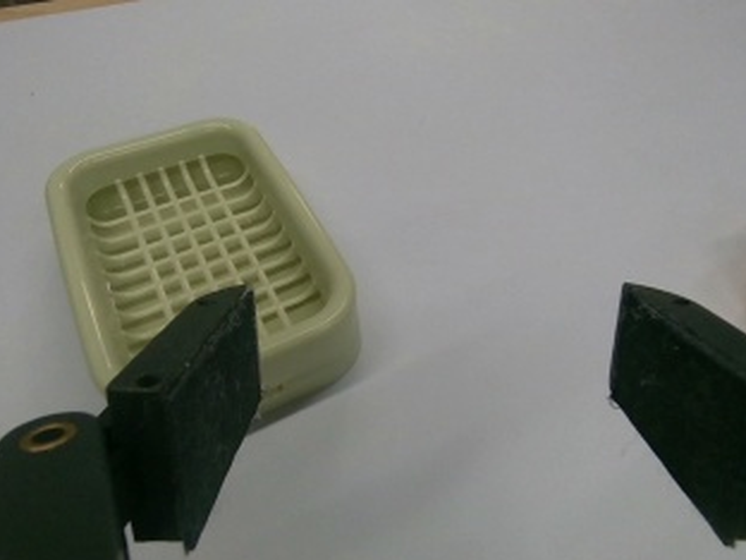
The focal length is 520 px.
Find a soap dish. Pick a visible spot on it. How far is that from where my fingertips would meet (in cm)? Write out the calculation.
Where the fingertips would meet: pixel (427, 322), depth ≈ 11.4 cm
Soap dish: pixel (199, 245), depth ≈ 20.6 cm
Forward = object depth - fingertip depth = 20.6 - 11.4 = 9.2 cm
Right of the fingertips ≈ -8.2 cm
Down from the fingertips ≈ -2.4 cm
Total distance = sqrt(forward^2 + right^2 + down^2) = sqrt(9.2^2 + (-8.2)^2 + (-2.4)^2) = 12.6 cm
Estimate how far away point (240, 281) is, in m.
0.190
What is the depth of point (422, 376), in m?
0.188
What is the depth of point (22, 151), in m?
0.254
